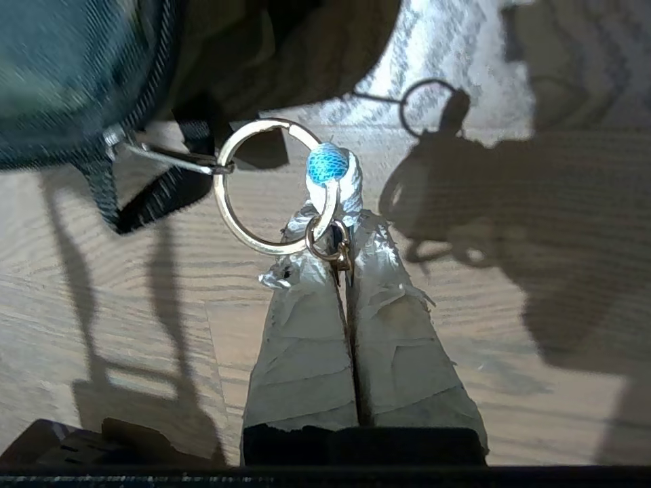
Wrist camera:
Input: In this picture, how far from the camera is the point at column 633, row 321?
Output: 9.8 in
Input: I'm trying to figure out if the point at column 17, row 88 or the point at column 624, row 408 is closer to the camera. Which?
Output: The point at column 17, row 88
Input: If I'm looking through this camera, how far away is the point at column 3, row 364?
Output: 17.4 in
